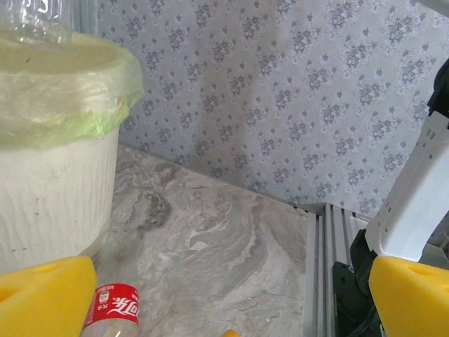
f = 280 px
After spinning the image a half circle, would the bottle at (113,315) lie right or left of centre? Answer in JSON.
Answer: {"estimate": "right"}
If a pan meant to centre the bagged bin at (66,101) went the right way but far too far, which edge of the view would the bagged bin at (66,101) drift toward, right or left? Answer in JSON.
Answer: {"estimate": "right"}
